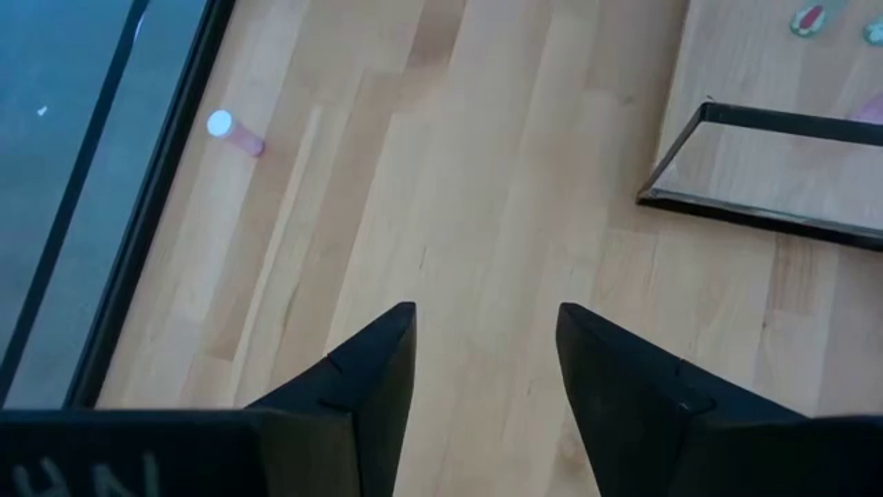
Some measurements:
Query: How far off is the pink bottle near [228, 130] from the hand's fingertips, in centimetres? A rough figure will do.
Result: 43 centimetres
